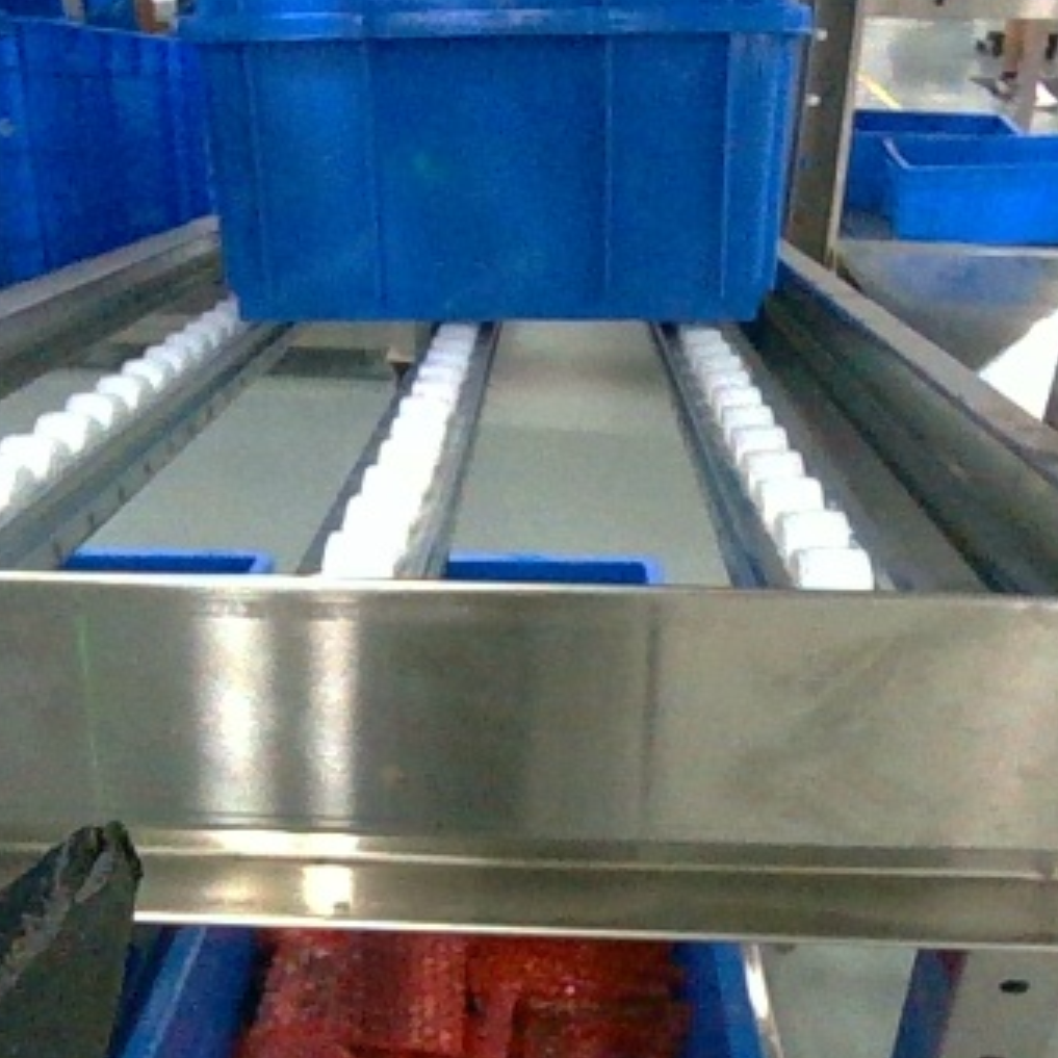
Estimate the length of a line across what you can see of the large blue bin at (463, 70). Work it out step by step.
Real size ≈ 31.9 cm
Opposite edges: (207, 70), (791, 70)
Apparent size = 791 - 207 = 584 px
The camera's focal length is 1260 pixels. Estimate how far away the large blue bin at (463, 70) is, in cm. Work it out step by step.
Depth = focal length · real size / apparent size = 1260 · 31.9 / 584 = 68.8 cm
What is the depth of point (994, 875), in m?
0.319
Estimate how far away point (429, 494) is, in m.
0.470
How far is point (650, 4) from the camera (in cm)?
66.5
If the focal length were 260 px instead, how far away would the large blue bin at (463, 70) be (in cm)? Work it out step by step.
Depth = focal length · real size / apparent size = 260 · 31.9 / 584 = 14.2 cm
